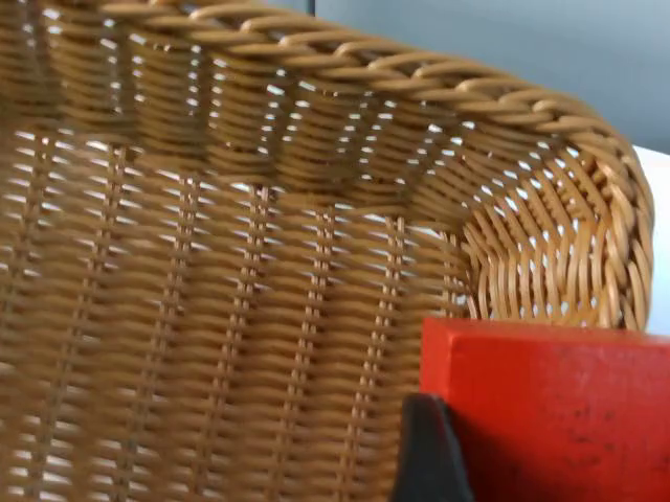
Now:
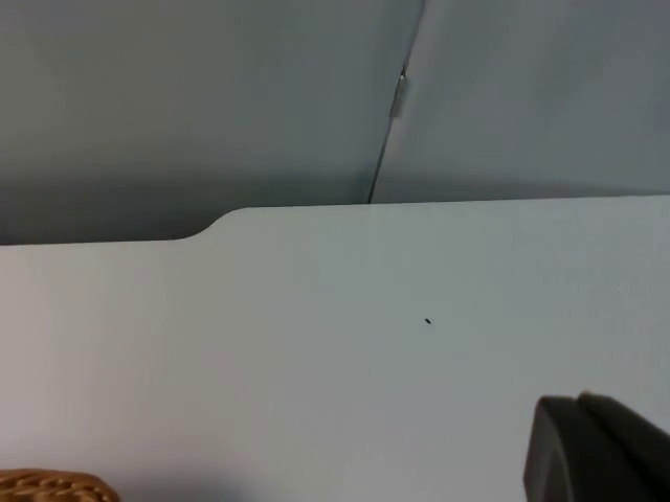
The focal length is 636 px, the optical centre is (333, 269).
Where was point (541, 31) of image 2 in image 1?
out of view
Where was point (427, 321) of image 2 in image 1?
out of view
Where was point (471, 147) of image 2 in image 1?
out of view
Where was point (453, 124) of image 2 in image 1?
out of view
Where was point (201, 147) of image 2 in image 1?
out of view
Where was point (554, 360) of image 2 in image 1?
out of view
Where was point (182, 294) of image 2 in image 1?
out of view
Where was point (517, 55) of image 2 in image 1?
out of view
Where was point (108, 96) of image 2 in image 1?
out of view
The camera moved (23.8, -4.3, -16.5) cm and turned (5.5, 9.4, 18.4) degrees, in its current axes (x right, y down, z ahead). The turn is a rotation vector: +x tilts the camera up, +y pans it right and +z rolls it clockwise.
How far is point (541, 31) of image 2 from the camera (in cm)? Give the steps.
In image 1: out of view, so can't triangulate
Depth ~ 44.7 cm
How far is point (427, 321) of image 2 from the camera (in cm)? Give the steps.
In image 1: out of view, so can't triangulate
Depth ~ 53.5 cm
